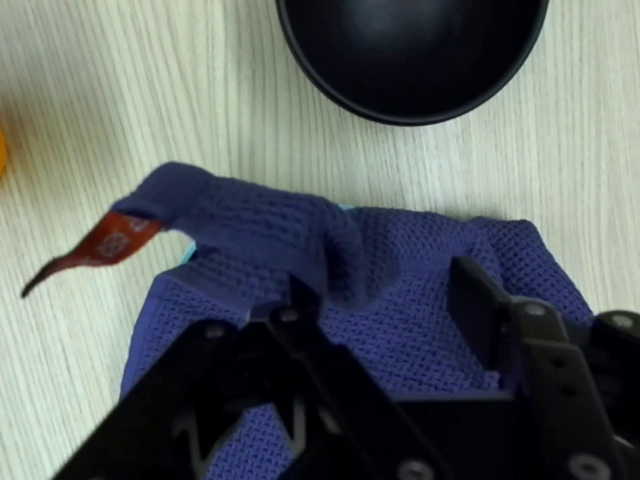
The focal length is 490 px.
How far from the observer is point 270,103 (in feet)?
0.891

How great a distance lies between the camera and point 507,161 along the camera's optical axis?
0.969 feet

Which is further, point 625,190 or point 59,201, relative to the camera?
point 625,190

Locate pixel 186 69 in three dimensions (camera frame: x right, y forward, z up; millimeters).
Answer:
(-73, 263, 94)

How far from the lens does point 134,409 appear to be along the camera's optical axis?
0.293 ft

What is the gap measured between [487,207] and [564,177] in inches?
1.96

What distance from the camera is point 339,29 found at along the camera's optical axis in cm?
26.3

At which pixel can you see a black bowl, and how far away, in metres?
[413, 57], 0.270 metres

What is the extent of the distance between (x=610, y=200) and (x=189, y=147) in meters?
0.256

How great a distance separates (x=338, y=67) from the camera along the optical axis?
25.1 cm

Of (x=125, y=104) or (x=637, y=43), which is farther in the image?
(x=637, y=43)

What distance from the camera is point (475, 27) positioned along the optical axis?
0.257 m

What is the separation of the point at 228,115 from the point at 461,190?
0.472ft

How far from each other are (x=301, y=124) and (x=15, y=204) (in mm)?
166

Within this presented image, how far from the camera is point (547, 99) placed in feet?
0.957

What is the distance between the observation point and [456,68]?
0.834 ft

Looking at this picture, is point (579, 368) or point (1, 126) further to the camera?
point (1, 126)

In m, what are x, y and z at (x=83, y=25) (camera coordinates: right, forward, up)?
(-0.126, 0.252, 0.115)
